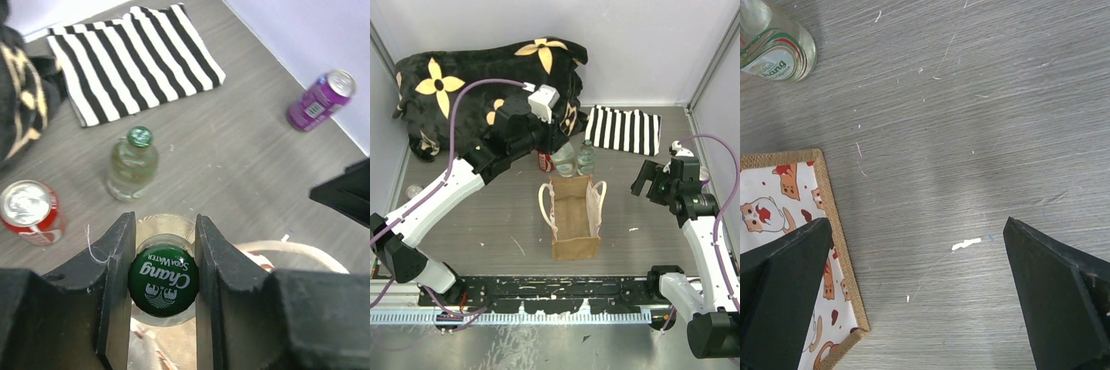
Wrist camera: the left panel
[INFO] gripper opening for the purple can at pixel (320, 100) (centimetres): 6.1
[INFO] 3D distance between the purple can at pixel (320, 100) and the green cap at pixel (162, 279) (centimetres): 51.7
[INFO] nearest to cam (the purple can at pixel (320, 100)|the green cap at pixel (162, 279)): green cap
